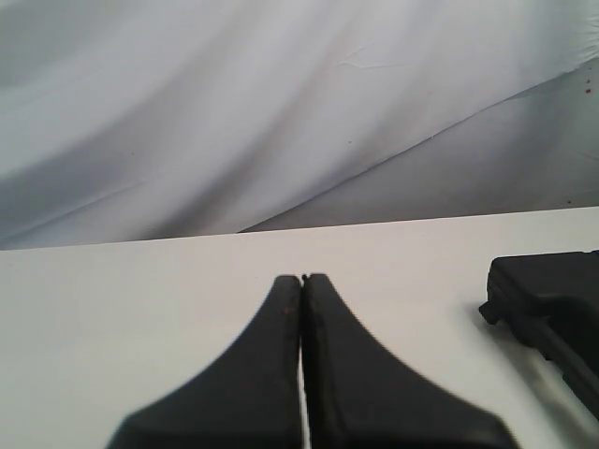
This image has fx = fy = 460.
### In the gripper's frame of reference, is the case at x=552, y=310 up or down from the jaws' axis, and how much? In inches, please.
down: 6.5 inches

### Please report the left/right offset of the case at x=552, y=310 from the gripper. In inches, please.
right: 9.0 inches

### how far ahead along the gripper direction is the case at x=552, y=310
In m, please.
0.258 metres

